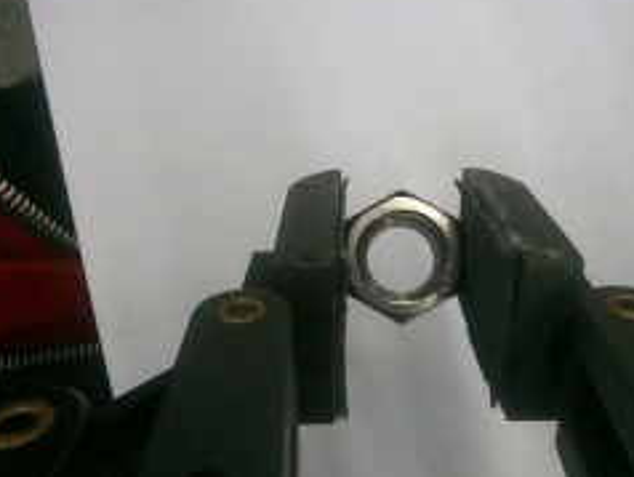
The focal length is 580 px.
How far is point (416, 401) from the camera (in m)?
0.140
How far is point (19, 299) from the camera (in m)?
0.172
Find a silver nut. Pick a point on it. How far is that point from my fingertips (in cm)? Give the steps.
Where the fingertips would meet: pixel (407, 270), depth: about 11.2 cm
Silver nut: pixel (403, 211), depth: about 9.4 cm
Ahead = object depth - fingertip depth = 9.4 - 11.2 = -1.8 cm
Right of the fingertips: about -0.2 cm
Down from the fingertips: about -1.1 cm
Distance = sqrt(ahead^2 + right^2 + down^2) = sqrt((-1.8)^2 + (-0.2)^2 + (-1.1)^2) = 2.1 cm
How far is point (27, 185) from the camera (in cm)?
18.1
